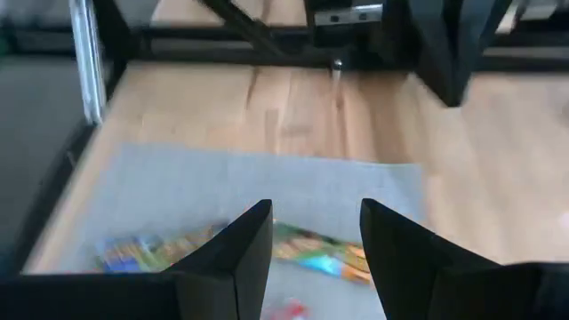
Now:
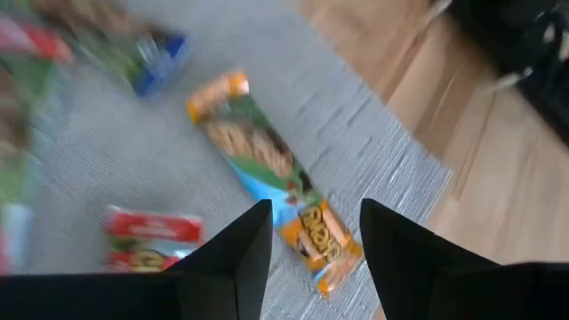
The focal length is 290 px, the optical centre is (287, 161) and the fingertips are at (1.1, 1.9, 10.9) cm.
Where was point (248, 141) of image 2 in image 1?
[291, 245]
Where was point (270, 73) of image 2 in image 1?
[278, 199]
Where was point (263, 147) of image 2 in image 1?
[302, 243]
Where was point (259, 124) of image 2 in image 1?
[292, 234]
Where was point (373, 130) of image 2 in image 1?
[353, 179]
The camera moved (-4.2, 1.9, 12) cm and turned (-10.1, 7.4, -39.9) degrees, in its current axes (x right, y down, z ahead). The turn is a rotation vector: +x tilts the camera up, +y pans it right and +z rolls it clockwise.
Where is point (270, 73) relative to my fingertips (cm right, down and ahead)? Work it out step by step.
Same point in image 1: (278, 199)
Lens distortion: small
Corrected for the turn = (278, 199) rotated by (10.1, -7.4, 39.9) degrees = (238, 124)
Disparity in y = 124 - 73 = 51 px
Pixels from centre = 124 - 161 = -37 px
Depth = (focal length * move down - pixels from centre * move ahead) / disparity = (290 * 1.9 - (-37) * 12) / 51 = (551 - (-444)) / 51 = 995 / 51 = 19.5 cm
Right of the camera = (x - centre x) * depth / focal length = (270 - 287) * 19.5 / 290 = -1.1 cm
Down from the camera = (y - centre y) * depth / focal length = (73 - 161) * 19.5 / 290 = -5.9 cm
From the fingertips = (right, down, depth) - fingertips = (-1.1, -5.9, 19.5) - (1.1, 1.9, 10.9) = (-2.2, -7.8, 8.6) cm
Would closing now pinch that exact spot? no
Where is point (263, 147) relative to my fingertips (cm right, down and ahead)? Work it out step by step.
Same point in image 1: (302, 243)
Lens distortion: small
Corrected for the turn = (302, 243) rotated by (10.1, -7.4, 39.9) degrees = (229, 173)
Disparity in x = 229 - 263 = -34 px
Pixels from centre = 229 - 287 = -58 px
Depth = (focal length * move right - pixels from centre * move ahead) / disparity = (290 * (-4.2) - (-58) * 12) / (-34) = (-1218 - (-696)) / (-34) = -522 / (-34) = 15.4 cm
Right of the camera = (x - centre x) * depth / focal length = (263 - 287) * 15.4 / 290 = -1.3 cm
Down from the camera = (y - centre y) * depth / focal length = (147 - 161) * 15.4 / 290 = -0.7 cm
From the fingertips = (right, down, depth) - fingertips = (-1.3, -0.7, 15.4) - (1.1, 1.9, 10.9) = (-2.4, -2.6, 4.5) cm
Would closing now pinch that exact spot? no
